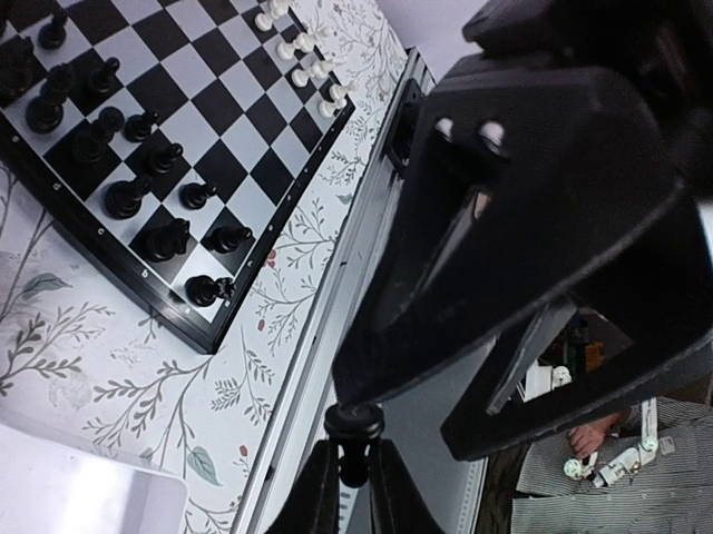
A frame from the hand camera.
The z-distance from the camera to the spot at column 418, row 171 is 8.5cm.
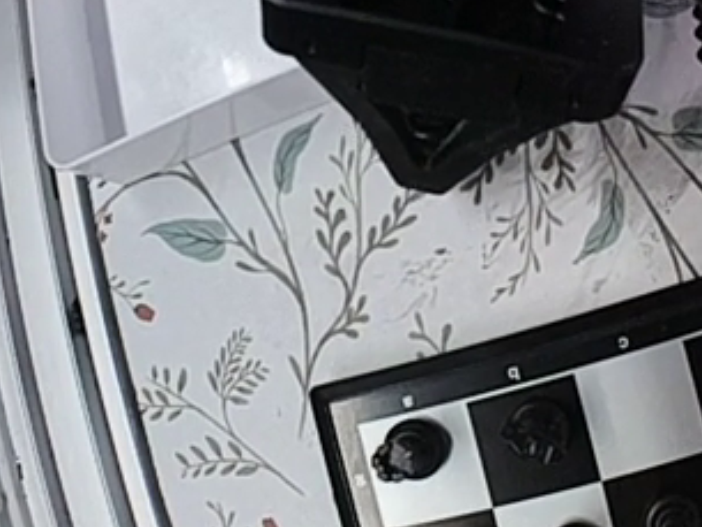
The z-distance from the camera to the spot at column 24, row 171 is 29.8cm.
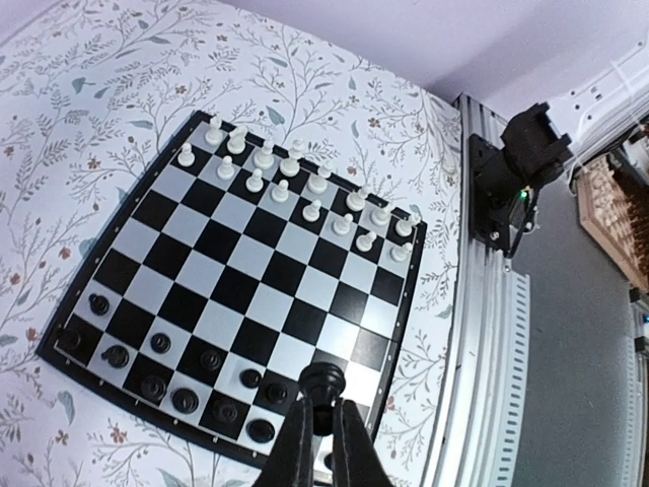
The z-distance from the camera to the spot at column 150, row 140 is 32.0cm.
